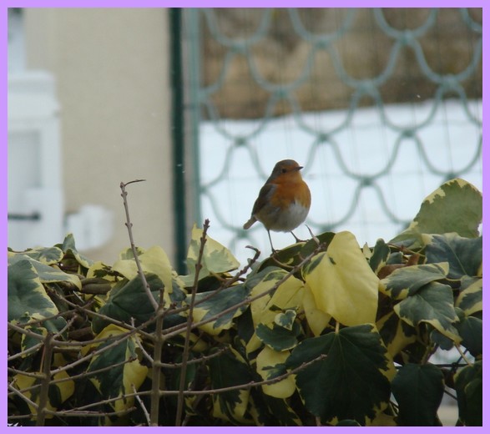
* **distant one of the wire mesh fence, the ivy hedge:** The wire mesh fence
* **pixel (63,162) z distance from camera:** 11 ft
* **distance camera to pixel (224,98):** 11 ft
* **pixel (239,121) z-depth:** 11 ft
* **pixel (186,100) depth:** 11 ft
* **distance pixel (239,121) to the ivy hedge at (255,329):** 6 ft
